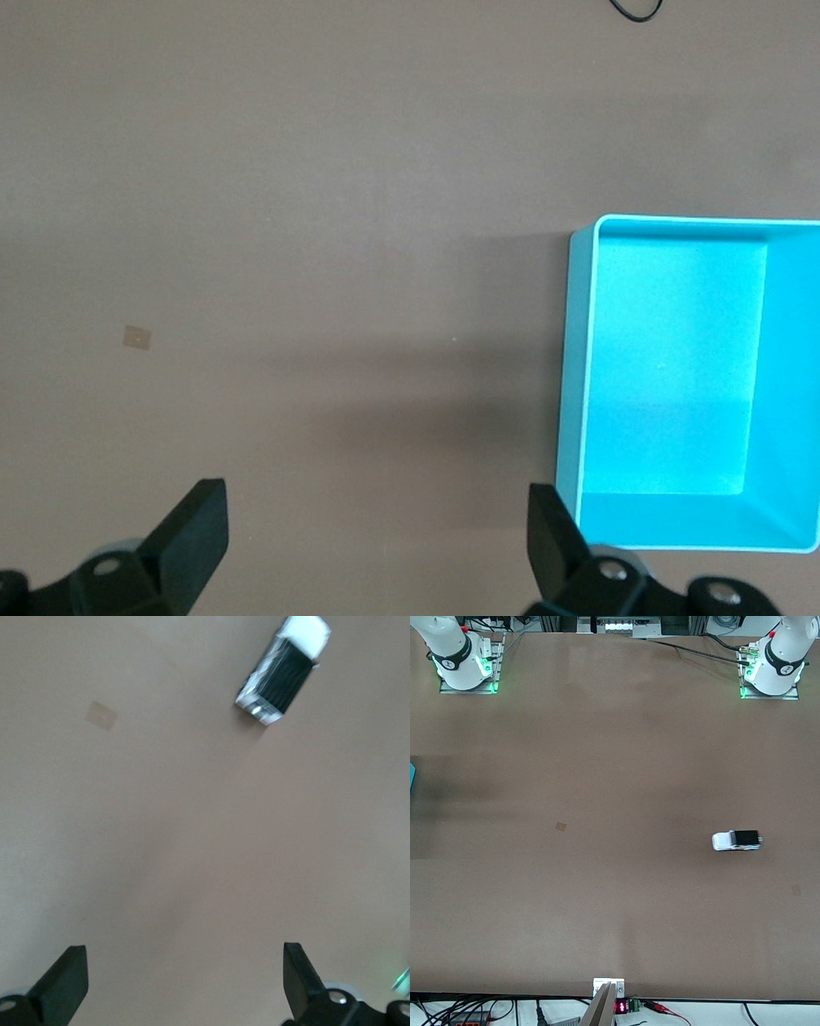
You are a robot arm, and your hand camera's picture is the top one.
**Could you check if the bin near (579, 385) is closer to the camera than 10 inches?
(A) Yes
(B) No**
B

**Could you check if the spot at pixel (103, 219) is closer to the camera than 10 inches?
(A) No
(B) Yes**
A

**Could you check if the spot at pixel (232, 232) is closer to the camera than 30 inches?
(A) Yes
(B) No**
A

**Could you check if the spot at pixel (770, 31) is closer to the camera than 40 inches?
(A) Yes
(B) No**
A

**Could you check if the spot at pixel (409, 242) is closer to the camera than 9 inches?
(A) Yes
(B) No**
B

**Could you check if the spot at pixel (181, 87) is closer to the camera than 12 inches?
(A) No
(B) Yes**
A

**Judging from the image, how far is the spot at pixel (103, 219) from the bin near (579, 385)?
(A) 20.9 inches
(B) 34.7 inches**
A

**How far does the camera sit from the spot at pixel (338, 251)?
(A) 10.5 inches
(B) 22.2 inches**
B

